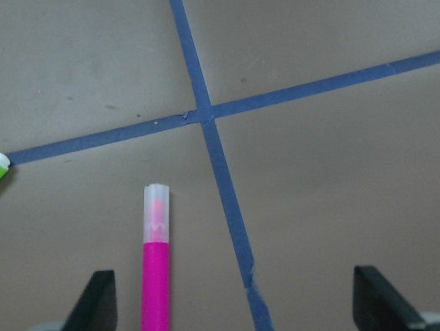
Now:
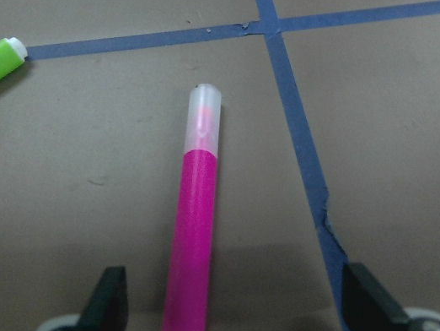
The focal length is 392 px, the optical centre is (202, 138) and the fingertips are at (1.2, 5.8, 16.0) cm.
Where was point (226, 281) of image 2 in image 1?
out of view
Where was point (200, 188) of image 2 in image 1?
[156, 274]
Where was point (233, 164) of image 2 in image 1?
[182, 243]
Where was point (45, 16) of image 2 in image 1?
[18, 120]
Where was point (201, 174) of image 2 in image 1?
[156, 261]
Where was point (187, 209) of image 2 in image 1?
[149, 293]
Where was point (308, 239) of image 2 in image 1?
[239, 299]
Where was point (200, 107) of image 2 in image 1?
[152, 203]
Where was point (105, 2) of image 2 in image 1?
[67, 101]
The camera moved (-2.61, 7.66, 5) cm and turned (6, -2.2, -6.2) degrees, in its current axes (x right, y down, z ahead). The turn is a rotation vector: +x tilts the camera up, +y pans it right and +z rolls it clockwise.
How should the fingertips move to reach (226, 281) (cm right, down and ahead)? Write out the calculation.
Match in image 1: out of view, so can't triangulate
Depth by eye ≈ 16.0 cm
Right of the camera = (x - centre x) × depth / focal length = (226 - 202) × 16.0 / 392 = 1.0 cm
Down from the camera = (y - centre y) × depth / focal length = (281 - 138) × 16.0 / 392 = 5.8 cm
From the fingertips = (right, down, depth) - fingertips = (1.0, 5.8, 16.0) - (1.2, 5.8, 16.0) = (-0.2, 0.0, 0.0) cm
If I closed now, would that point be between the fingertips? yes
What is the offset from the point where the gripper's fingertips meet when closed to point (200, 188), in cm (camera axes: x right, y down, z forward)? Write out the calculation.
Match in image 1: (156, 274)
Lens distortion: small
With the camera's turn undone = (156, 274) rotated by (-6, 2.2, 6.2) degrees = (152, 316)
Parallax in y = 316 - 188 = 128 px
Pixels from centre = 316 - 138 = 178 px
Depth = (focal length × move down - pixels from centre × move ahead) / parallax = (392 × 7.66 - 178 × 5) / 128 = (3002.72 - 890) / 128 = 2112.72 / 128 = 16.5 cm
Right of the camera = (x - centre x) × depth / focal length = (200 - 202) × 16.5 / 392 = -0.1 cm
Down from the camera = (y - centre y) × depth / focal length = (188 - 138) × 16.5 / 392 = 2.1 cm
From the fingertips = (right, down, depth) - fingertips = (-0.1, 2.1, 16.5) - (1.2, 5.8, 16.0) = (-1.3, -3.7, 0.5) cm
If I closed now, would that point be between the fingertips? no
